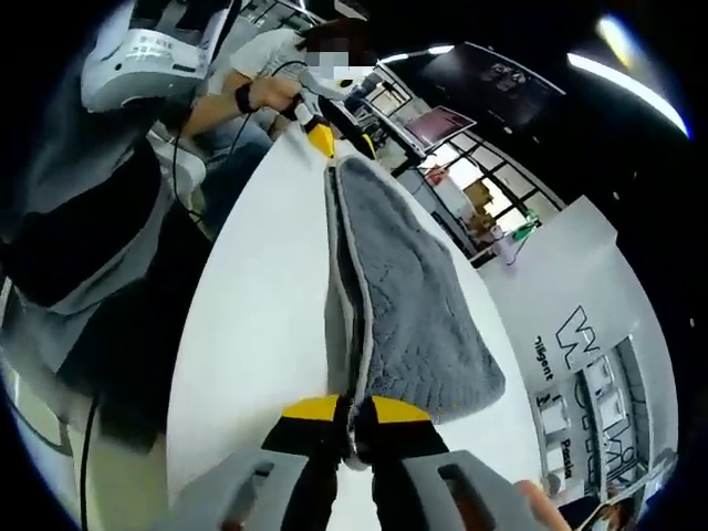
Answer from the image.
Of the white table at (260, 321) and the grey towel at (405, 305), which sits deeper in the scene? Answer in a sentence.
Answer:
That would be the grey towel.
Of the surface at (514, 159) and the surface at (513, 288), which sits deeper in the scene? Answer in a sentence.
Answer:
That would be the surface at (514, 159).
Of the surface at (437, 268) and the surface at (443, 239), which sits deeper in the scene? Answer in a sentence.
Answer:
That would be the surface at (443, 239).
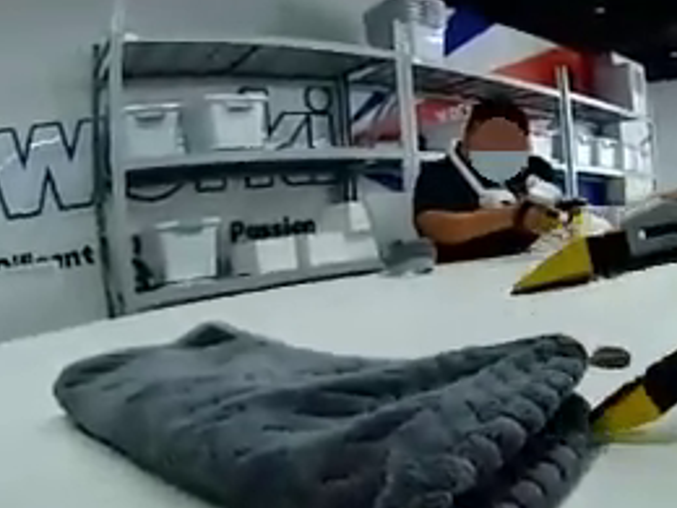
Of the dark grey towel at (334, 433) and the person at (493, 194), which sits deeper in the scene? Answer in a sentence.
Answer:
That would be the person.
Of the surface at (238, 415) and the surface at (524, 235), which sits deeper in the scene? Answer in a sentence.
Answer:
That would be the surface at (524, 235).
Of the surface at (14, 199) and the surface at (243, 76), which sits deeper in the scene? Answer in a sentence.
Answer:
That would be the surface at (243, 76).
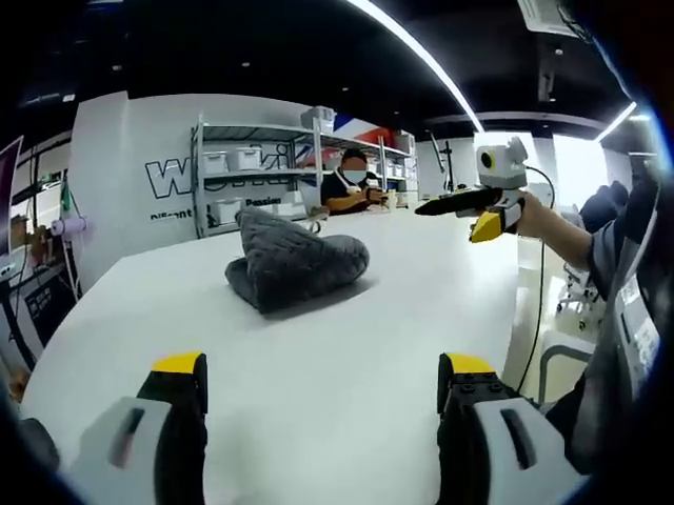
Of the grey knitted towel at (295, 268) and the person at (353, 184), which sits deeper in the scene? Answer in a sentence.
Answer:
That would be the person.
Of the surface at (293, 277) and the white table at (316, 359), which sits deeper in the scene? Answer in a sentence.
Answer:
That would be the surface at (293, 277).
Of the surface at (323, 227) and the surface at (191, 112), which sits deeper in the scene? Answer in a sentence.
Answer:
That would be the surface at (191, 112).
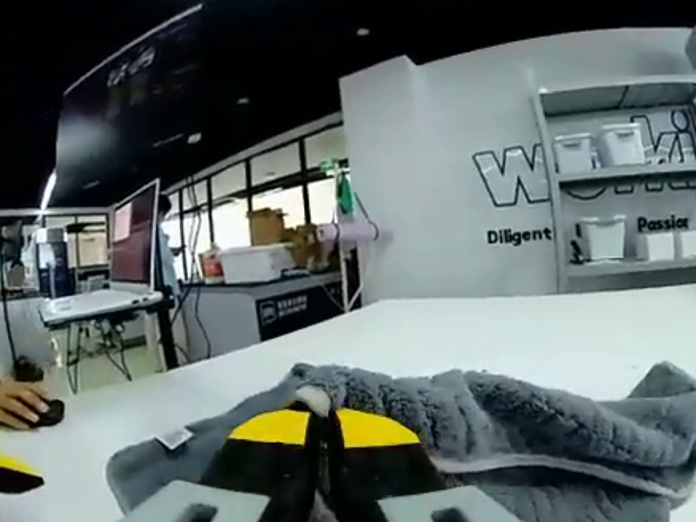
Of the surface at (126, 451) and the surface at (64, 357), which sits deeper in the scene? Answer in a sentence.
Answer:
That would be the surface at (64, 357).
